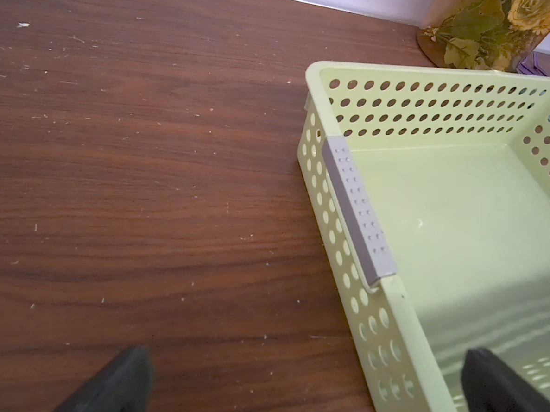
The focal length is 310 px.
> Where along the depth axis is the light-green storage box at (485, 245), counting from the camera in cm? Number only.
27.7
> What side-to-side motion aligns the claw with the light-green storage box at (485, 245) in cm?
right 15.7
